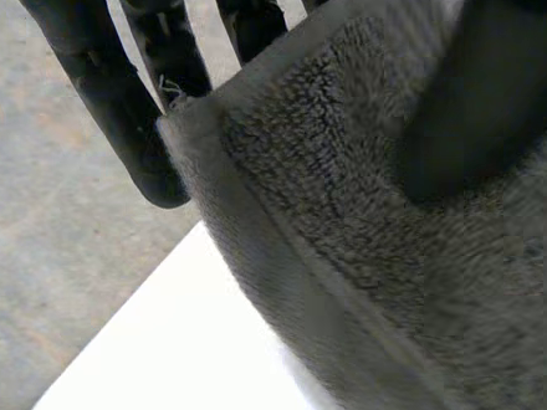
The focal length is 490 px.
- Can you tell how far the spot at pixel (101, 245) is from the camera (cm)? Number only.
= 48.2
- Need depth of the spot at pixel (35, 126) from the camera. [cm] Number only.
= 44.9
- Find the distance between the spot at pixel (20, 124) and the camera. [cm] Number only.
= 44.6
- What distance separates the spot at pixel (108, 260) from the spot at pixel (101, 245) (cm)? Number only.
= 1.6
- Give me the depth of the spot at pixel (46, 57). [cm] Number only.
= 44.2
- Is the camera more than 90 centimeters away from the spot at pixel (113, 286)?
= Nope
